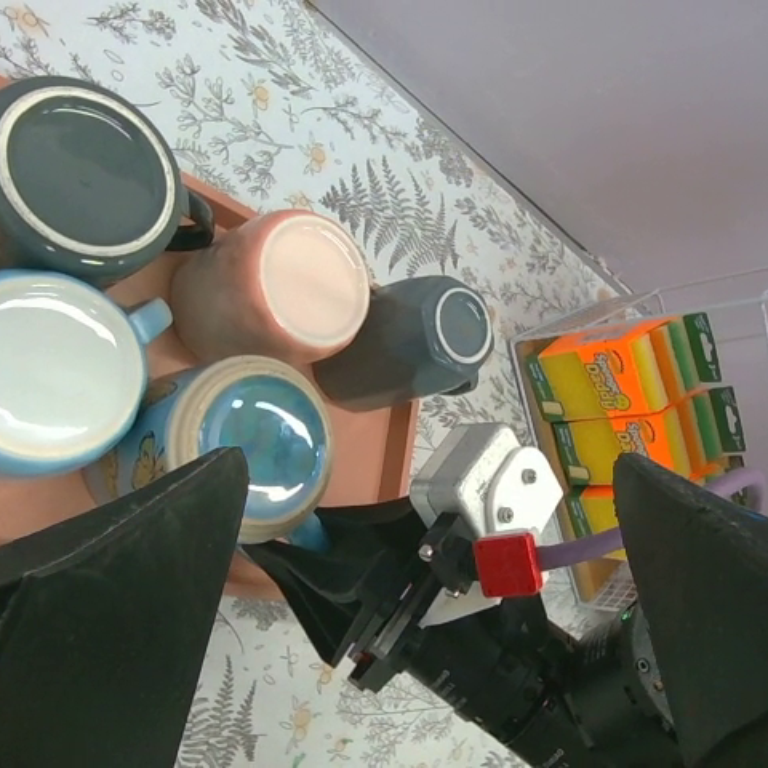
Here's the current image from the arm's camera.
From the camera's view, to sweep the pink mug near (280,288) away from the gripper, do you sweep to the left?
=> yes
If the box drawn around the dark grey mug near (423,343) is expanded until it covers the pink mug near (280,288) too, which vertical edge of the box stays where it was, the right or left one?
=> right
